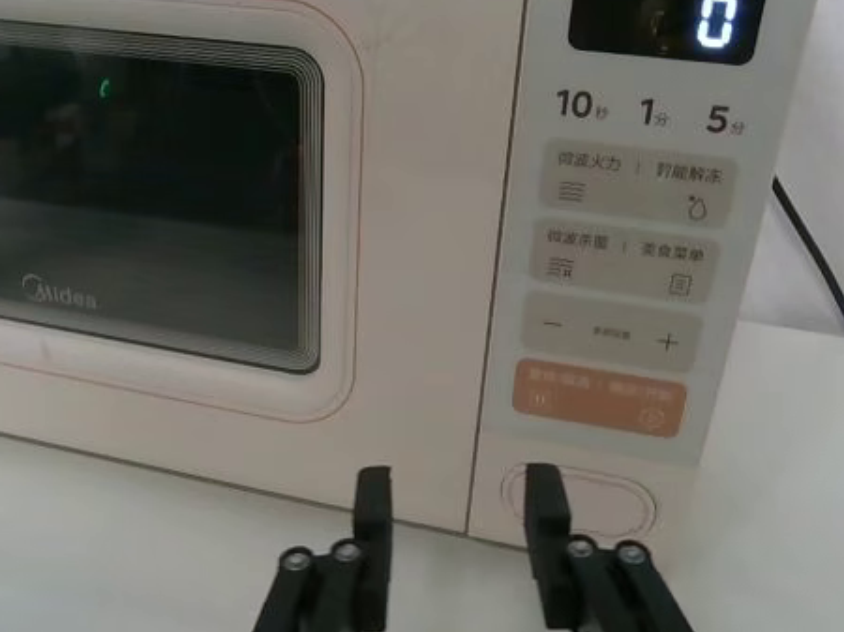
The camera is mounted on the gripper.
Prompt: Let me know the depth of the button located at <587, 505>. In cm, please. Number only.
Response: 28.0

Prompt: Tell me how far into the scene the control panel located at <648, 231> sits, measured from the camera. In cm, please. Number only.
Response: 23.7

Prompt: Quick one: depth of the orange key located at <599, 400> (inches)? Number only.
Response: 10.4

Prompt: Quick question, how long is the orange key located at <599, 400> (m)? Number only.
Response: 0.059

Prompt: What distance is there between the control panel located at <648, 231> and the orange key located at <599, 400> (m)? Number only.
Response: 0.065

